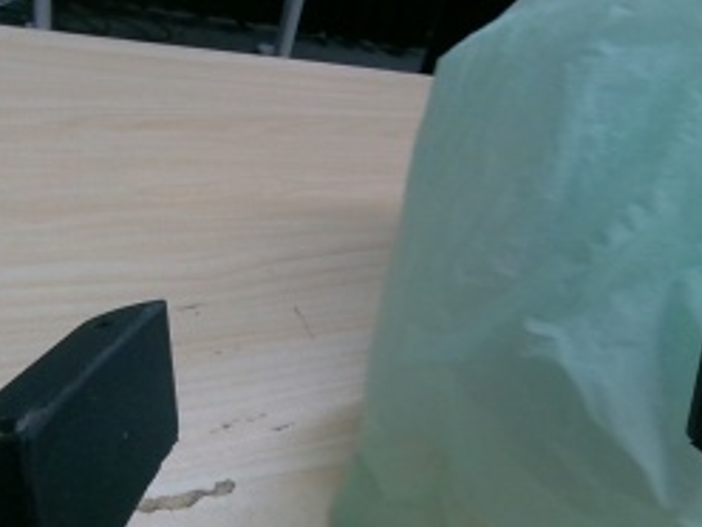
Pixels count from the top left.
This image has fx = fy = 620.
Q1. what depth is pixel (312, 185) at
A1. 35.7 cm

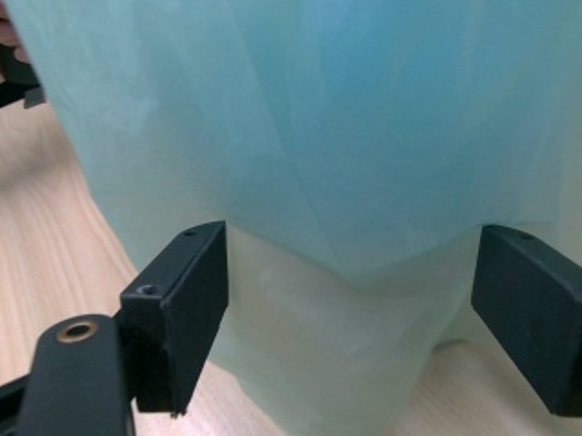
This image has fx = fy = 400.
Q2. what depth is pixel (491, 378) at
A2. 14.2 cm

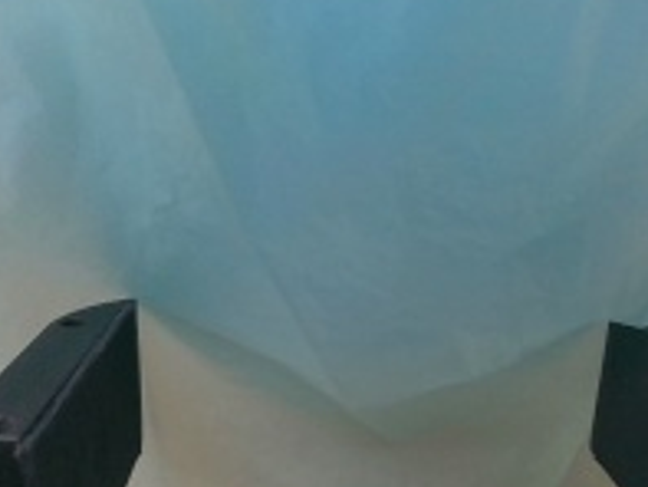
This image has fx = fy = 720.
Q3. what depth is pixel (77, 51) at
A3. 8.5 cm

